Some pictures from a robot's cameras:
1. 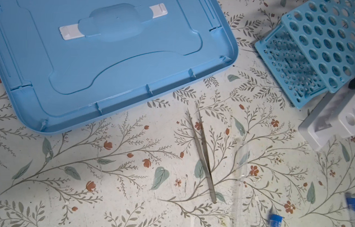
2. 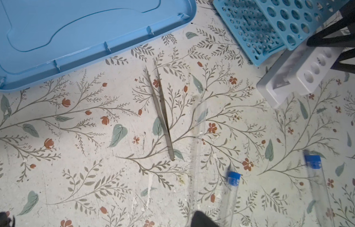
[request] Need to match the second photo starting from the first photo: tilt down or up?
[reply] down
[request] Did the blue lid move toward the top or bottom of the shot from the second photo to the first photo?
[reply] bottom
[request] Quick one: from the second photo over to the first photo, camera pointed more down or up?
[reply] up
